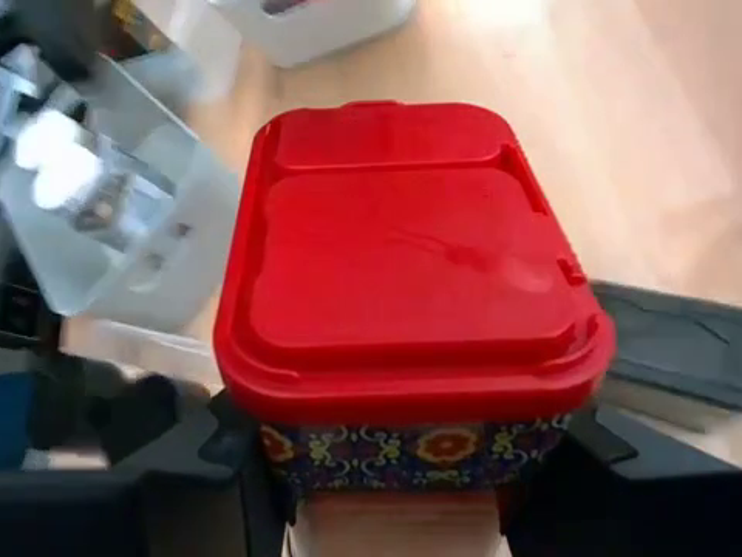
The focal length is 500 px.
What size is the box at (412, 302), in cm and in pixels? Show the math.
Physical size ≈ 6.4 cm
Edges: (404, 105), (420, 487)
Apparent size = sqrt((420 - 404)^2 + (487 - 105)^2) = 382 px
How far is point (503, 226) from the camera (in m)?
0.07
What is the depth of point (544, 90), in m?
0.30
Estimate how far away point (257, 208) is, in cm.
7.5
